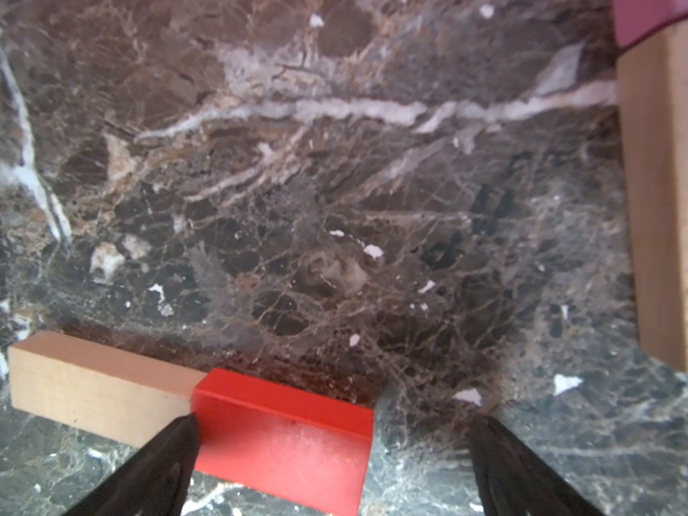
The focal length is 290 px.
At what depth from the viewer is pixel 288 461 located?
91mm

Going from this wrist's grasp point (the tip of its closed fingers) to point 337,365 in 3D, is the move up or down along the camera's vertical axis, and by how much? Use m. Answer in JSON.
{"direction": "up", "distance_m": 0.018}

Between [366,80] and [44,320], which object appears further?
[44,320]

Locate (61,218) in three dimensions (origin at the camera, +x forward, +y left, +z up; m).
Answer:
(0.105, 0.108, 0.014)

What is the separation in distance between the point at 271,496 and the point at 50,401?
9.0 centimetres

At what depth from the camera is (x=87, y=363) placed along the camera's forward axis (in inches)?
3.90

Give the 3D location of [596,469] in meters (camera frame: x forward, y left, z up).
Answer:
(0.095, -0.080, -0.063)

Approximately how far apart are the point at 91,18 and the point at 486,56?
0.12 m

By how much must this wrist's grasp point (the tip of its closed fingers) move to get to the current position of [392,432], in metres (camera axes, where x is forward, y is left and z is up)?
(0.008, -0.021, -0.005)

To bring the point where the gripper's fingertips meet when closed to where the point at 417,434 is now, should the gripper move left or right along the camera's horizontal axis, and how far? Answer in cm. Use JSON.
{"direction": "right", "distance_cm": 2.9}

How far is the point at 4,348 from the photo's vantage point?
4.66 inches

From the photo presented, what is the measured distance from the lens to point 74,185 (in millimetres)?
103

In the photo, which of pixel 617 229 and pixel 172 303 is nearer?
pixel 617 229

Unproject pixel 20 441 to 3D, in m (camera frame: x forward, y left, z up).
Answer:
(0.125, 0.151, -0.080)

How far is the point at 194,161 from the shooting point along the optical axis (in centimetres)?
9.6

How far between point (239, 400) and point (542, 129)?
0.12 meters

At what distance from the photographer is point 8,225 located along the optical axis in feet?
0.36

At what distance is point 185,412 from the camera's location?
9.4 cm

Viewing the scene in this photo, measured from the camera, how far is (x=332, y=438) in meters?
0.09

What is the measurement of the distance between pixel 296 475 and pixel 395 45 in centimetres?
12.5

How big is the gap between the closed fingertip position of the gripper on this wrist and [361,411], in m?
0.01

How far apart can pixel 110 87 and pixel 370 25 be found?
0.09 meters

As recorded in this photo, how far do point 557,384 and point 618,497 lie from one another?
41mm

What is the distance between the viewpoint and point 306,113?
8.9 centimetres
